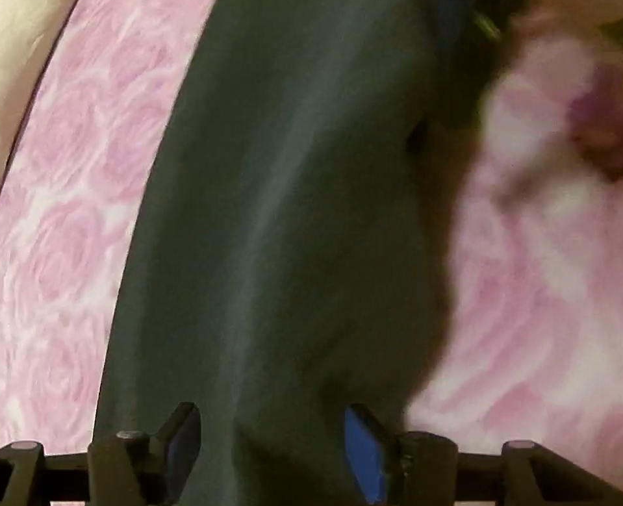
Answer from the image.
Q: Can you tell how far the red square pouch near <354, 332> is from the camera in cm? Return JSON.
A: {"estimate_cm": null}
Q: Between pixel <191, 298> and pixel <290, 377>, what's closest to the camera? Return JSON.
A: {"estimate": "pixel <290, 377>"}
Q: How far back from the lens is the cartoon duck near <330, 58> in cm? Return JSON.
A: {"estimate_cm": null}
Q: how far is pixel <247, 158> from pixel <312, 412> in real life
I need it in cm. Return JSON.
A: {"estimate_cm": 12}
